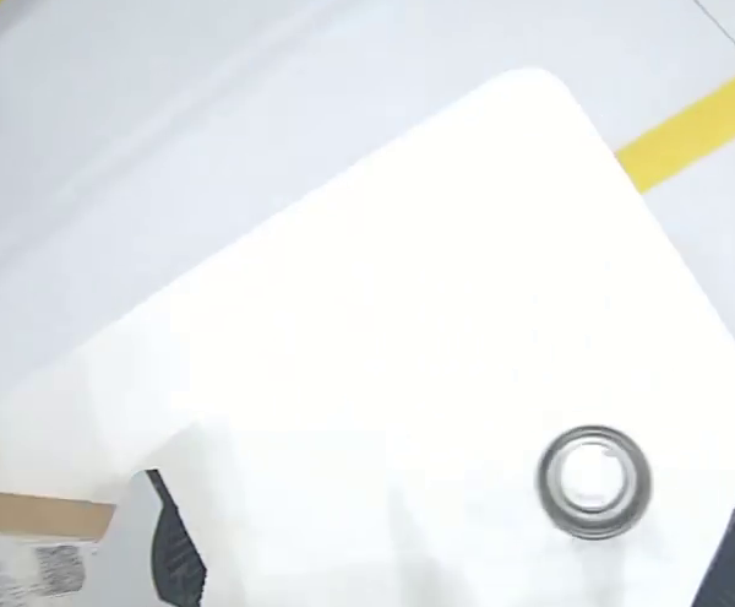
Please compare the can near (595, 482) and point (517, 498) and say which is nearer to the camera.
the can near (595, 482)
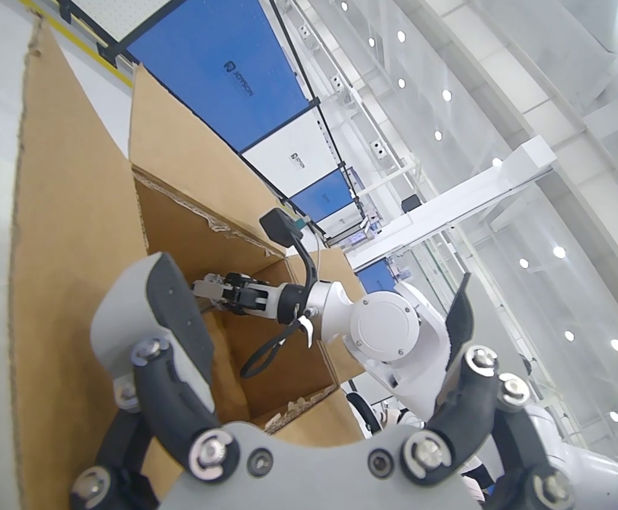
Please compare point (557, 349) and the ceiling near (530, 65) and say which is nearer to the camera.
the ceiling near (530, 65)
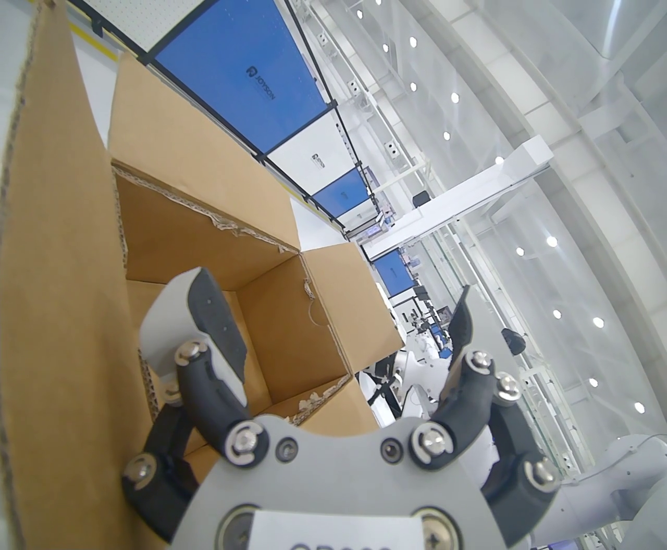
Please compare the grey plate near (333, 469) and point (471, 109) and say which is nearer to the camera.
the grey plate near (333, 469)
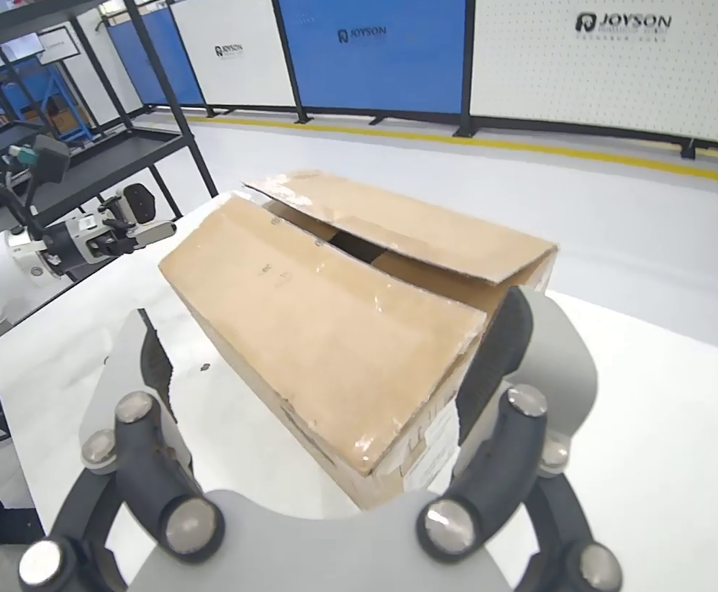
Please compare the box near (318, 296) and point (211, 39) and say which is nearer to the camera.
the box near (318, 296)
